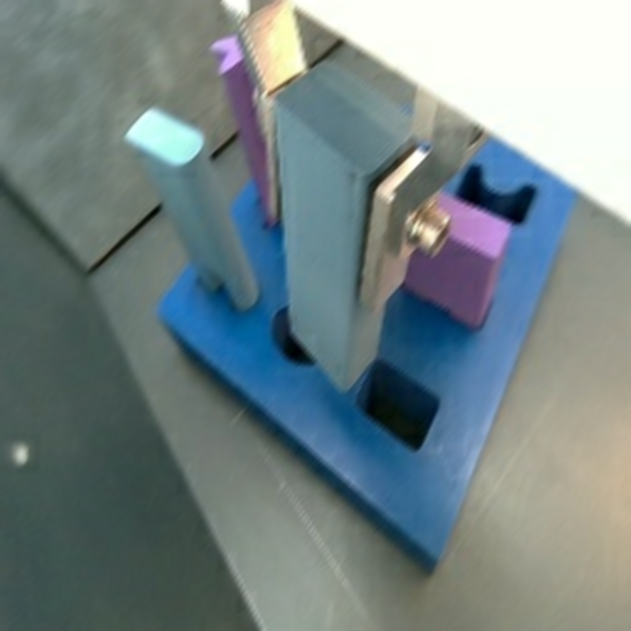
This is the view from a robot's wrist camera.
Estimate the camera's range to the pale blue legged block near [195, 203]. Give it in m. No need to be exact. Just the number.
0.21
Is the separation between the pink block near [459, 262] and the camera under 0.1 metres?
no
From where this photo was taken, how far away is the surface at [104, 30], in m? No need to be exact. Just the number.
0.38
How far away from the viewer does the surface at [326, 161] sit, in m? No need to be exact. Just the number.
0.12
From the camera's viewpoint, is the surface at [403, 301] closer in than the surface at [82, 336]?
yes
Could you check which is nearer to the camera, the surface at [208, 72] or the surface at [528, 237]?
surface at [528, 237]
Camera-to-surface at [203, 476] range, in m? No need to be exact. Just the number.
0.29
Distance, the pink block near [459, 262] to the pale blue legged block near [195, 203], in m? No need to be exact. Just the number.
0.15
